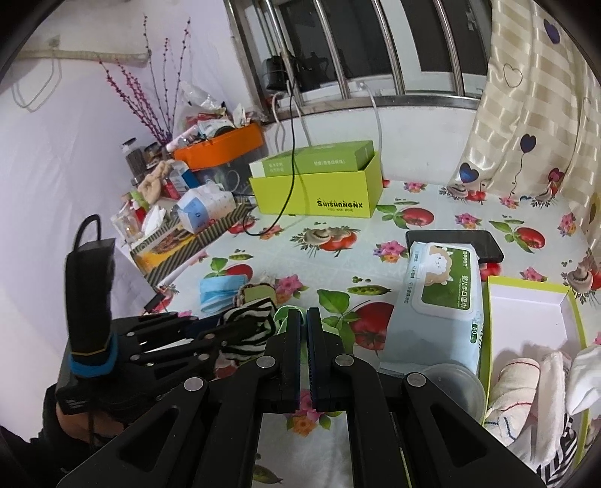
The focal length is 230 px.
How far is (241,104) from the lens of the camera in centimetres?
60.9

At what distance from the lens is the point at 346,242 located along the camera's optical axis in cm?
38.3

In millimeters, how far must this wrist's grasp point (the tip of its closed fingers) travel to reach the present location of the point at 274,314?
89

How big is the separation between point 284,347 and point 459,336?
152 millimetres

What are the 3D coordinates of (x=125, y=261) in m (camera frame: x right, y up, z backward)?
(-0.864, -0.028, -0.905)

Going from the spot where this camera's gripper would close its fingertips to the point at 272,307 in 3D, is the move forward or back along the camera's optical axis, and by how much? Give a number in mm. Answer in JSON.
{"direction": "forward", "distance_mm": 91}

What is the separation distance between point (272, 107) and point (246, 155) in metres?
0.168

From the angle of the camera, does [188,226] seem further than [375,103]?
Yes

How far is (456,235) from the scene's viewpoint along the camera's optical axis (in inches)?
12.25

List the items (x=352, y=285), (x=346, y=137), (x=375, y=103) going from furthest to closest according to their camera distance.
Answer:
1. (x=346, y=137)
2. (x=375, y=103)
3. (x=352, y=285)

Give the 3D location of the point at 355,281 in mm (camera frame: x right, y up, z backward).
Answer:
(76, -36, -308)

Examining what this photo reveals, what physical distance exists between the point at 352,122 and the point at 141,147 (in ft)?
3.102

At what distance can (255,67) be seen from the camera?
529 millimetres

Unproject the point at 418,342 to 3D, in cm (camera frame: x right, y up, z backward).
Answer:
(10.0, -7.3, -16.6)

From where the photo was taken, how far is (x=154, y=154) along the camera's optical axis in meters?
0.841

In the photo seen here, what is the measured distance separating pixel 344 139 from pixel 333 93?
0.133 m

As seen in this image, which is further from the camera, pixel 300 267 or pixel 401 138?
pixel 401 138

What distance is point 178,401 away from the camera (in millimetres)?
55

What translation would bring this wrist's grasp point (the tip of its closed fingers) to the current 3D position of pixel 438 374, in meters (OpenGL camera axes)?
(0.100, -0.051, -0.002)

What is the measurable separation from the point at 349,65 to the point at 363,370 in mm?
705

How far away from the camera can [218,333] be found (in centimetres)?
17.1

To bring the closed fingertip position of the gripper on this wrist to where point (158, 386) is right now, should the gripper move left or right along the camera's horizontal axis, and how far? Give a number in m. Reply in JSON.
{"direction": "left", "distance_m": 0.081}

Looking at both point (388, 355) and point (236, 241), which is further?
point (236, 241)

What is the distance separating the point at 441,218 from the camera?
0.371 metres

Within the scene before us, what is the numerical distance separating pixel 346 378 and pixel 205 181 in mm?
738

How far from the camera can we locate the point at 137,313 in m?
0.977

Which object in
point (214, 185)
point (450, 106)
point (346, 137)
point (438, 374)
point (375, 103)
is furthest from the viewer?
point (214, 185)
